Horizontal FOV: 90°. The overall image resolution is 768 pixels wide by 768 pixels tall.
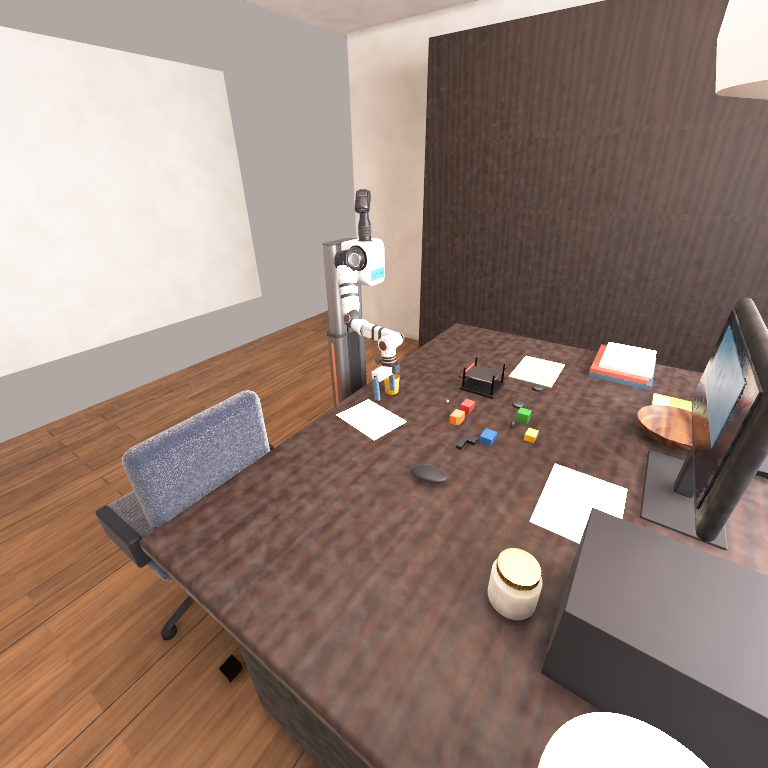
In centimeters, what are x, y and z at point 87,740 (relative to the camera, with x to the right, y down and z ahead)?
(-99.4, 119.5, 127.5)

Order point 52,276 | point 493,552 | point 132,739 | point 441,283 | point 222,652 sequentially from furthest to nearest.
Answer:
point 52,276 > point 441,283 > point 222,652 > point 132,739 > point 493,552

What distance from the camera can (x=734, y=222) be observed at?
207.7 cm

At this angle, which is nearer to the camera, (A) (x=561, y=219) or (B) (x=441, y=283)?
(A) (x=561, y=219)

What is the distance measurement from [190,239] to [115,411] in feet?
8.61

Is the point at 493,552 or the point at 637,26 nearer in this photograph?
the point at 493,552

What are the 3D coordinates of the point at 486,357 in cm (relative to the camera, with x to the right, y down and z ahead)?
(55.6, -14.4, 206.3)

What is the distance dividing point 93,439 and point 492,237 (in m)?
3.25

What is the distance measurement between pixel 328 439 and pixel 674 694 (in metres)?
1.12

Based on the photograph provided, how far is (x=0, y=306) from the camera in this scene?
347.2 cm

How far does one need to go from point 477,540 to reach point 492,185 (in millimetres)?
2511

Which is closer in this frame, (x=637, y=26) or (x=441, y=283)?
(x=637, y=26)

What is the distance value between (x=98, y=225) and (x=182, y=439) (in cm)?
408.5

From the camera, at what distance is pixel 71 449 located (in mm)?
2631

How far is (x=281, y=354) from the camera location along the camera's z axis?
3952 mm

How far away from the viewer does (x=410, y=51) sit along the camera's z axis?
3.09 metres

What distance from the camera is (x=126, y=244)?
4.16 metres

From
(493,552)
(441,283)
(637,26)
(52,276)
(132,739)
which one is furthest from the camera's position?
(52,276)

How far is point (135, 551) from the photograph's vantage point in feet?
3.77

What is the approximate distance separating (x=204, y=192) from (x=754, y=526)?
18.404ft

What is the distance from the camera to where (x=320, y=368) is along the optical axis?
12.003 ft

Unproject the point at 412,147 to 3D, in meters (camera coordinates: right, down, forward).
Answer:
(0.255, -2.112, 3.397)

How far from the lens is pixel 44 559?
1.88 meters
